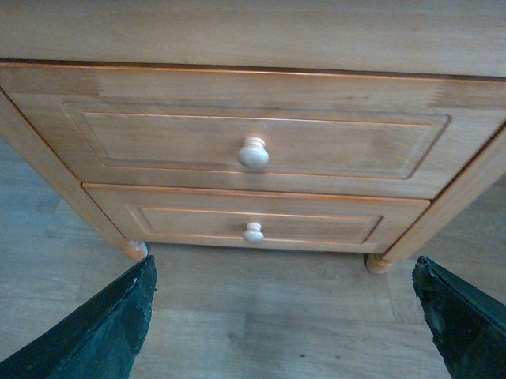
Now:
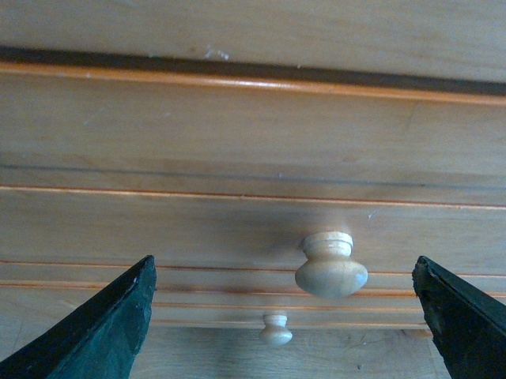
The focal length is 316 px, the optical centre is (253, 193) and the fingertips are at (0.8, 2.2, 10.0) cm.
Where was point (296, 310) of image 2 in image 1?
[264, 217]
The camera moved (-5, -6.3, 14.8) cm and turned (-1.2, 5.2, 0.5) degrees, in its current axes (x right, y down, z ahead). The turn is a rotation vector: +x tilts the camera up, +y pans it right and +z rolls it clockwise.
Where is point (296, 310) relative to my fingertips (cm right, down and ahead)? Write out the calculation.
In image 1: (264, 217)
Lens distortion: small
With the camera's turn undone = (264, 217) rotated by (1.2, -5.2, -0.5) degrees = (235, 210)
Parallax in y = 210 - 310 = -100 px
Pixels from centre = 210 - 193 = 17 px
Depth = (focal length · move down - pixels from centre · move ahead) / parallax = (316 · (-6.3) - 17 · 14.8) / (-100) = (-1990.8 - 251.6) / (-100) = -2242.4 / (-100) = 22.4 cm
Right of the camera = (x - centre x) · depth / focal length = (296 - 253) · 22.4 / 316 = 3.0 cm
Down from the camera = (y - centre y) · depth / focal length = (310 - 193) · 22.4 / 316 = 8.3 cm
From the fingertips = (right, down, depth) - fingertips = (3.0, 8.3, 22.4) - (0.8, 2.2, 10.0) = (2.2, 6.1, 12.4) cm
Is that point where the fingertips would close? no
